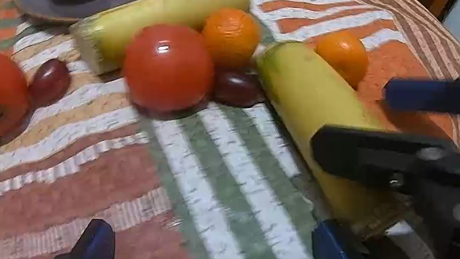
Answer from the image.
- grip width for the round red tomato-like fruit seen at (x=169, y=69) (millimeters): 43
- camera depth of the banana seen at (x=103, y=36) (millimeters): 149
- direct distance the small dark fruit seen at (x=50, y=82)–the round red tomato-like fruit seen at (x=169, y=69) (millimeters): 72
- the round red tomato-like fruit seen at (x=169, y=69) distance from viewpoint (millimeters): 138
